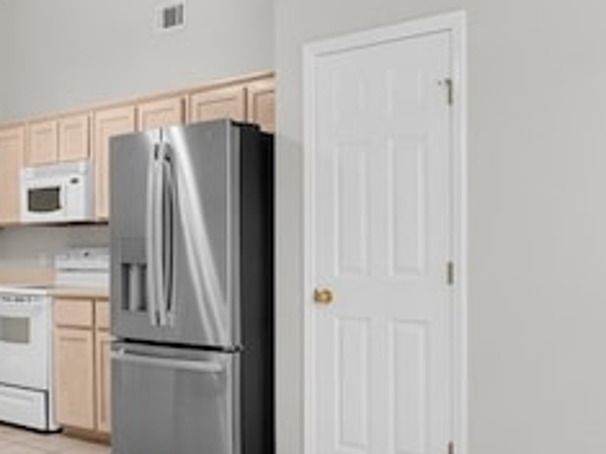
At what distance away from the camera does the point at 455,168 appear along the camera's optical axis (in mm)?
3208

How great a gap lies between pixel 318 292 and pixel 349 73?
1.05 meters

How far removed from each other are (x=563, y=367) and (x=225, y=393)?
5.39 feet

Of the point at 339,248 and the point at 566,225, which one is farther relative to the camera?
the point at 339,248

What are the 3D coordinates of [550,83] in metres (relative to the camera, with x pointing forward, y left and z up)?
(2.93, -0.97, 0.56)

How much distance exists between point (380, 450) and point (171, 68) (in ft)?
10.3

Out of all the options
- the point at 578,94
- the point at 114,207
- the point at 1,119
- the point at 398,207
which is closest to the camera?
the point at 578,94

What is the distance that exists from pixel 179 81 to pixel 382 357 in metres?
2.75

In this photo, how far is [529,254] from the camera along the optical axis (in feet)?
9.77

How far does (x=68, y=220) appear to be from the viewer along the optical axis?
18.2 feet

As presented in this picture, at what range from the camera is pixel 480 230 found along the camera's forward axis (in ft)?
10.2

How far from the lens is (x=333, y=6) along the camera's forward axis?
3.66 metres

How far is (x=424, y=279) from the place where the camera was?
333 cm

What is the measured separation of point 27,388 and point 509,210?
3.63 metres

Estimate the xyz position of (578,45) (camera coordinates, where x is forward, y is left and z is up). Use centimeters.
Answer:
(286, -106, 69)

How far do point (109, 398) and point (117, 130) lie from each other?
1818 millimetres

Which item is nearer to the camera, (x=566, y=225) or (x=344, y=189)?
(x=566, y=225)

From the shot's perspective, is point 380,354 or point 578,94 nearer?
point 578,94

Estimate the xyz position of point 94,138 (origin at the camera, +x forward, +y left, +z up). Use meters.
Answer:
(5.47, 1.44, 0.61)

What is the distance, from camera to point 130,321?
4.17 metres

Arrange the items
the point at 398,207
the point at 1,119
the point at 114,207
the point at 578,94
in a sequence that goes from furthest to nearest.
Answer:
the point at 1,119 → the point at 114,207 → the point at 398,207 → the point at 578,94

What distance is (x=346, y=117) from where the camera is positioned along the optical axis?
11.8 feet

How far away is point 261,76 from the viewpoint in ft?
14.6
